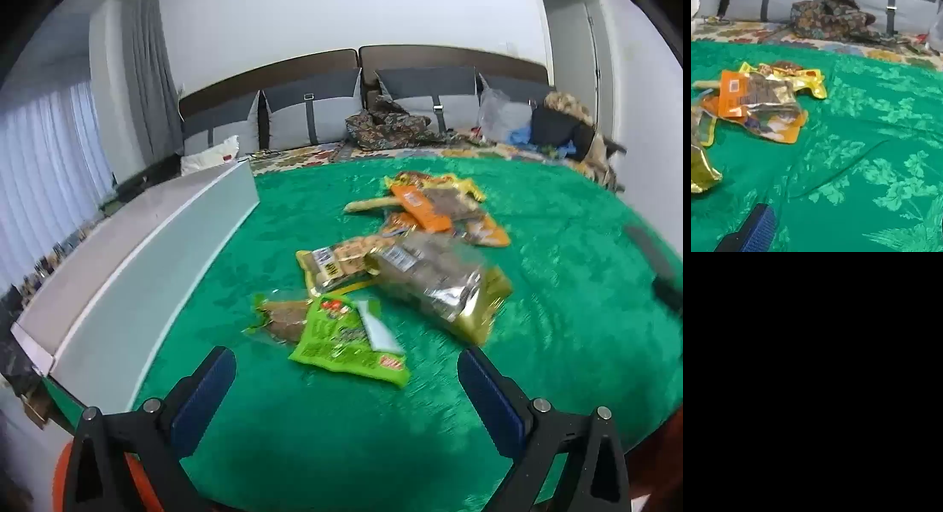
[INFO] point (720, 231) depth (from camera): 22 centimeters
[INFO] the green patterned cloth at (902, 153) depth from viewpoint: 34 centimeters
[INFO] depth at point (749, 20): 144 centimeters
